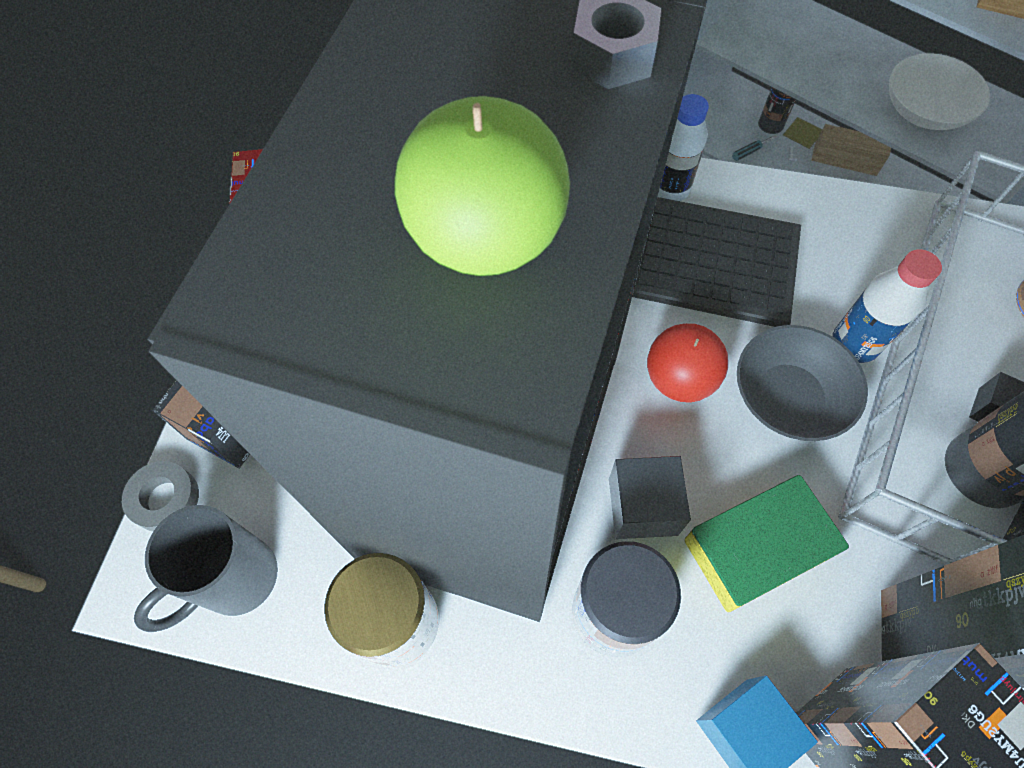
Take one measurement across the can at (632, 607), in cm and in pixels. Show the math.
Physical size ≈ 7.1 cm
Edges: (588, 563), (660, 635)
Size in the image = √((660 − 588)² + (635 − 563)²) = 102 px
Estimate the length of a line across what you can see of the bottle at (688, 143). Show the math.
Physical size ≈ 11.8 cm
Edges: (674, 199), (700, 96)
Size in the image = √((700 − 674)² + (199 − 96)²) = 106 px
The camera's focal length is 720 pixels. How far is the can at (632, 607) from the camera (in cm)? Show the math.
Depth = focal length × physical size ÷ size in the image = 720 × 7.1 ÷ 102 = 50.1 cm
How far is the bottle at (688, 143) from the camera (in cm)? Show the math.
Depth = focal length × physical size ÷ size in the image = 720 × 11.8 ÷ 106 = 80.2 cm
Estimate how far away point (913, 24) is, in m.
2.190
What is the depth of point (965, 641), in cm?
49.4
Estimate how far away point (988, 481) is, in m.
0.634
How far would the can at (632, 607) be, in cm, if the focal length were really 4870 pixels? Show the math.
Depth = focal length × physical size ÷ size in the image = 4870 × 7.1 ÷ 102 = 339.0 cm
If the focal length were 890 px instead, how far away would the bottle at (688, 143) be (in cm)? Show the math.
Depth = focal length × physical size ÷ size in the image = 890 × 11.8 ÷ 106 = 99.1 cm
